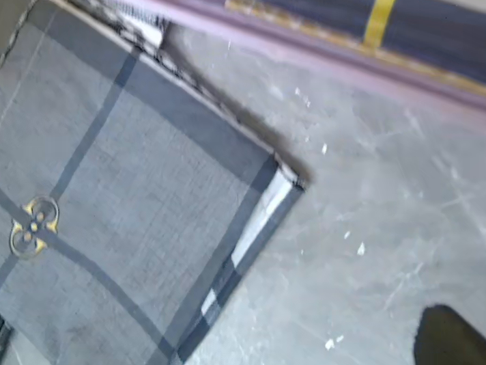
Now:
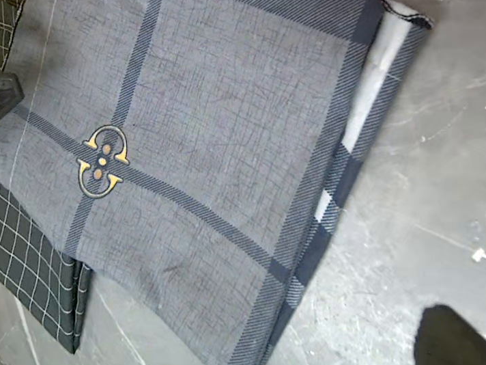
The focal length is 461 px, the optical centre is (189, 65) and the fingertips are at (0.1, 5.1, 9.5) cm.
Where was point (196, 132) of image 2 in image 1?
[120, 218]
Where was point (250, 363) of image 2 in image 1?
out of view
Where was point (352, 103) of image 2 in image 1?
[243, 231]
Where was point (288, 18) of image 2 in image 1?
[209, 153]
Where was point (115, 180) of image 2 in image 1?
[41, 245]
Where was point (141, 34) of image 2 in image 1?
[90, 128]
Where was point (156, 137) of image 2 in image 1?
[86, 215]
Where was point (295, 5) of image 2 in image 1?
[216, 146]
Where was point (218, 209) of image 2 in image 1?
[126, 287]
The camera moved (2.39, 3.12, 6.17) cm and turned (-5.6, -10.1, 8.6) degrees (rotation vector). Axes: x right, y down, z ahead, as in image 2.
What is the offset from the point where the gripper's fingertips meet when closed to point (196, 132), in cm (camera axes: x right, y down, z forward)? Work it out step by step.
Match in image 1: (120, 218)
Lens distortion: small, but non-square pixels can throw off triangulation
Depth by eye ≈ 24.8 cm
Right of the camera ≈ 0.4 cm
Down from the camera ≈ 3.3 cm
From the fingertips = (right, down, depth) − fingertips = (0.4, 3.3, 24.8) − (0.1, 5.1, 9.5) = (0.3, -1.8, 15.3) cm
Between the fingers? no
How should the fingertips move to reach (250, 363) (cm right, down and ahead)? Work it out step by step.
Match in image 1: out of view, so can't triangulate
Depth by eye ≈ 22.8 cm
Right of the camera ≈ 3.0 cm
Down from the camera ≈ 13.7 cm
From the fingertips = (right, down, depth) − fingertips = (3.0, 13.7, 22.8) − (0.1, 5.1, 9.5) = (2.9, 8.6, 13.3) cm
Between the fingers? no
